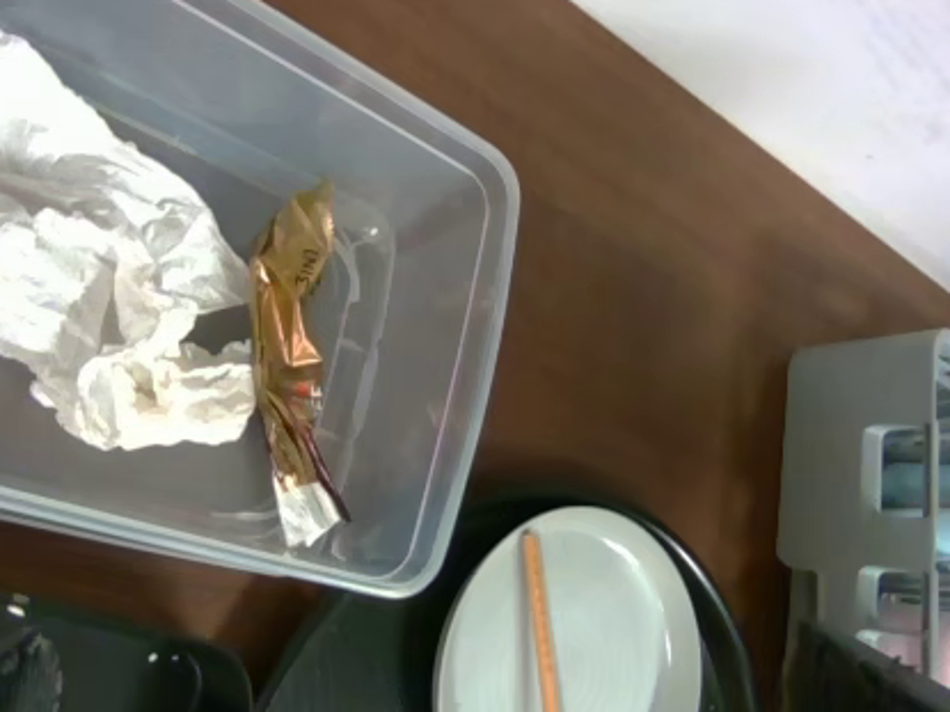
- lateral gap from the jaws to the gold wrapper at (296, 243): left 5.8 cm
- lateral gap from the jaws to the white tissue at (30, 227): left 14.1 cm
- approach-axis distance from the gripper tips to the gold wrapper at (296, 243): 25.6 cm
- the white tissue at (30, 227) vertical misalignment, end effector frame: up 1.2 cm
